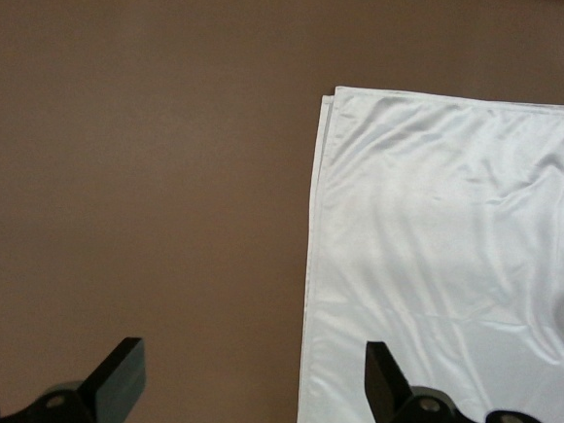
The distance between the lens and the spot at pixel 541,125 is 58.0cm.
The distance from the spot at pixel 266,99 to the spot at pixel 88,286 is 41.5cm.
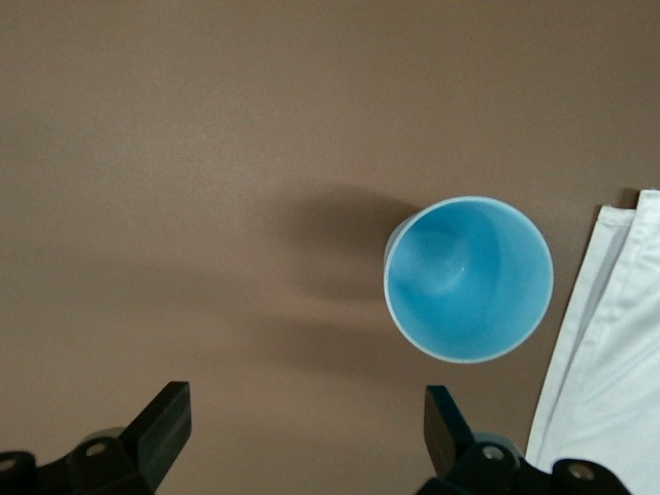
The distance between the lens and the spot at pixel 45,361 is 27.3cm.
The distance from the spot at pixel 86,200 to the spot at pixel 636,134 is 35.8cm.
